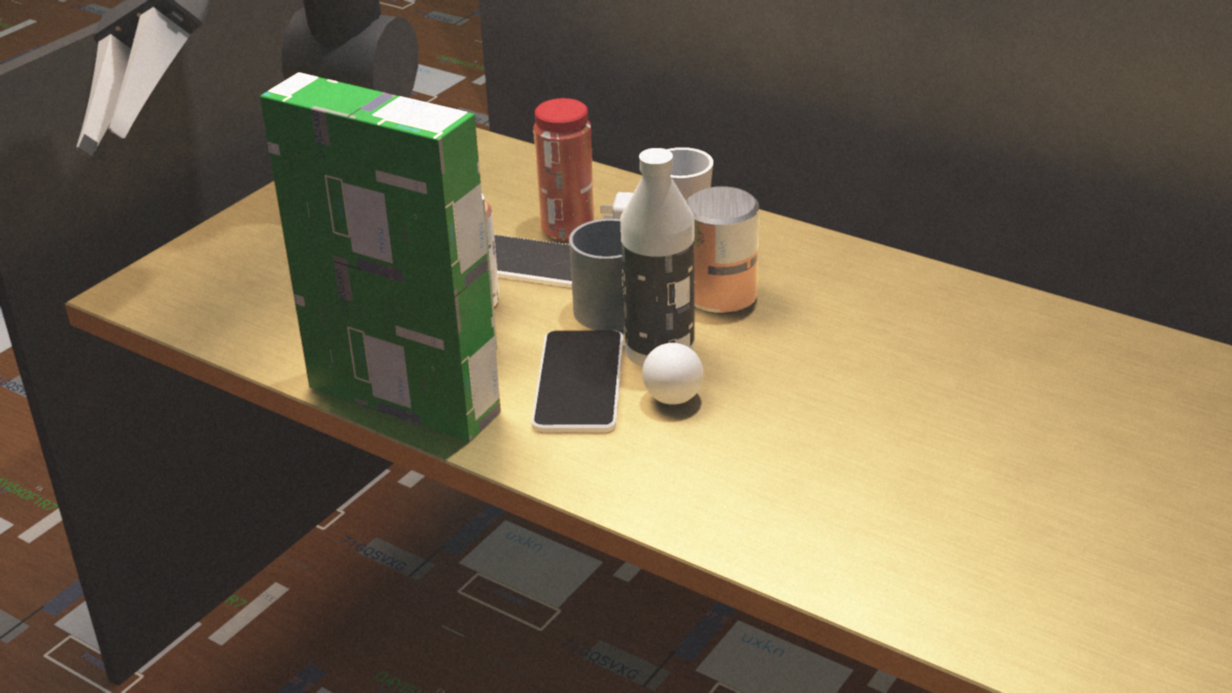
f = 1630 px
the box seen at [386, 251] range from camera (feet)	5
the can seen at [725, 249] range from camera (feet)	5
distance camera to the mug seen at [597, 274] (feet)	5
